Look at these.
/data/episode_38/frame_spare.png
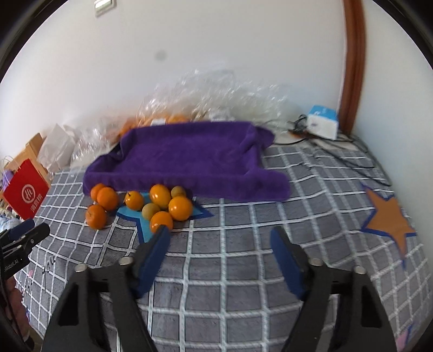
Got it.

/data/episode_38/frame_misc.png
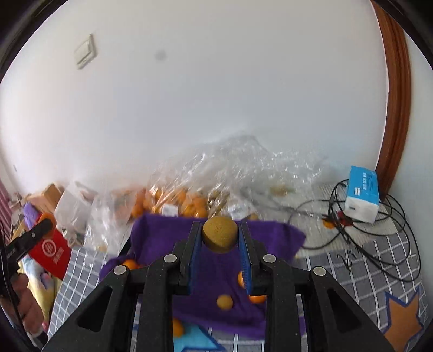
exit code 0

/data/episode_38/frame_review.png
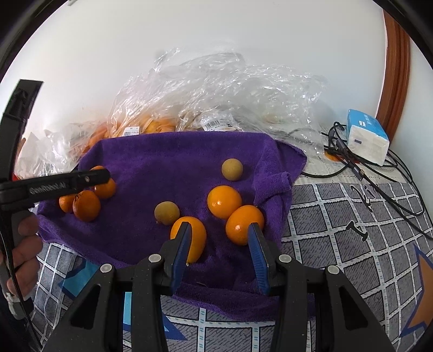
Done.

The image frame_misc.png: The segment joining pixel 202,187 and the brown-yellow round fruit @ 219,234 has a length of 12.6 in.
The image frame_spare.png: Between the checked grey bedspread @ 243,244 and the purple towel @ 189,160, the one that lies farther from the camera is the purple towel.
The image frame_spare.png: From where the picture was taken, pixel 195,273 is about 6.8 in away.
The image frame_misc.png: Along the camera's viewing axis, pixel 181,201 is 16.1 in out.
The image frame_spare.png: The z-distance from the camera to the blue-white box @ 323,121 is 14.2 in.
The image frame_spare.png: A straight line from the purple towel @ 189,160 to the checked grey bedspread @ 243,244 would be 7.9 in long.
